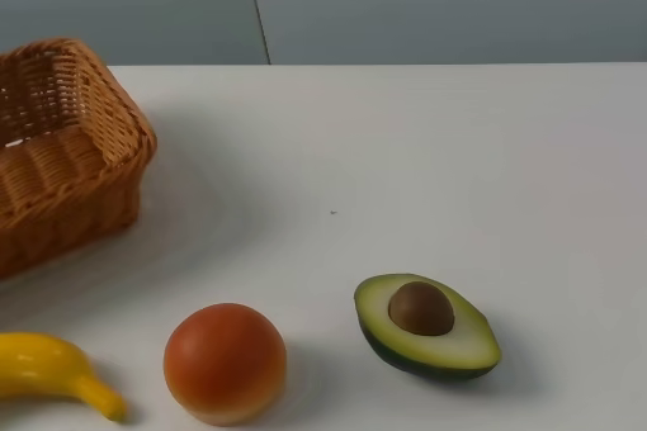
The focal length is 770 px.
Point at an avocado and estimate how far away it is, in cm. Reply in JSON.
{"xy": [421, 326], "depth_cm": 42.4}
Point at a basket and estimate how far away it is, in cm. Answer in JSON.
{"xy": [78, 142], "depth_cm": 61.2}
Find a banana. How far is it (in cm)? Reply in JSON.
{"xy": [41, 364], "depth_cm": 44.1}
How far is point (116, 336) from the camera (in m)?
0.492
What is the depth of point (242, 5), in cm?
78.4
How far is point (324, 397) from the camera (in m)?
0.453
